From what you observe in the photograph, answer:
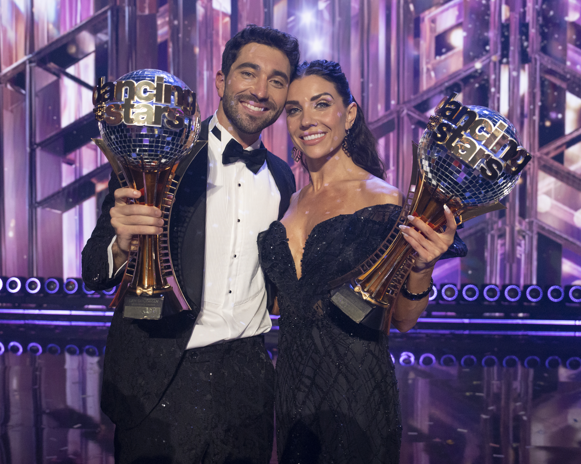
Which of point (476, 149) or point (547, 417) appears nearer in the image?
point (476, 149)

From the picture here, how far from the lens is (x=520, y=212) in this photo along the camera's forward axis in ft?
21.0

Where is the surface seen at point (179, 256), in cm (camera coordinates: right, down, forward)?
(-38, 8, 158)

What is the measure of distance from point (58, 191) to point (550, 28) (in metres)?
7.32

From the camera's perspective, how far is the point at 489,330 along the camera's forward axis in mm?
5882

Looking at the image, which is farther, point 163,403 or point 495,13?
point 495,13

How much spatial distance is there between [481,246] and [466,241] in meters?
0.22

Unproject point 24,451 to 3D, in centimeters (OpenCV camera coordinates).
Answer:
(-171, 141, 295)

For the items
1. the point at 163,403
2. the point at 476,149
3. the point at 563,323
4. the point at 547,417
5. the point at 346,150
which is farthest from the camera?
the point at 563,323

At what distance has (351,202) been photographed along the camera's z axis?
178 centimetres

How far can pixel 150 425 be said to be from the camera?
1.62 metres

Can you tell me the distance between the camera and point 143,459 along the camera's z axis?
160 cm

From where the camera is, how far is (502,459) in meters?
2.95

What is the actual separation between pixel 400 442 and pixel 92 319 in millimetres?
5409

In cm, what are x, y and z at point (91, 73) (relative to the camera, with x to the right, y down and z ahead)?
(-291, -233, 673)

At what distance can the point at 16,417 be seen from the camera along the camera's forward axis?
3.43 m

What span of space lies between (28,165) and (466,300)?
21.3 feet

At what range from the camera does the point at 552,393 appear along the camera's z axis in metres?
4.04

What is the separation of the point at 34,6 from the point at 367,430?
7658 millimetres

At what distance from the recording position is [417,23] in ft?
21.2

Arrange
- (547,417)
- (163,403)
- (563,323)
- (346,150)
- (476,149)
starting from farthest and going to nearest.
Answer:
1. (563,323)
2. (547,417)
3. (346,150)
4. (163,403)
5. (476,149)

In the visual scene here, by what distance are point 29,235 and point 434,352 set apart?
5.86m

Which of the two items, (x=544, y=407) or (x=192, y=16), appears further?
(x=192, y=16)
